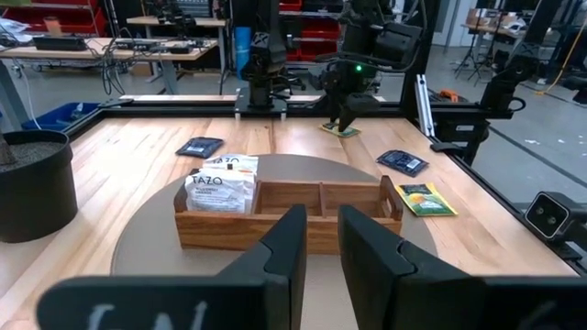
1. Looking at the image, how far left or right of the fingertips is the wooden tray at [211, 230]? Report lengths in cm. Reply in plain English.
Estimate: 10.2 centimetres left.
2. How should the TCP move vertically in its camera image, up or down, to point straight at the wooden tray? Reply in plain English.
Down in the wrist-cam view.
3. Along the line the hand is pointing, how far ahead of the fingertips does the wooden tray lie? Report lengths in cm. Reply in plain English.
18.2 centimetres along the approach axis.
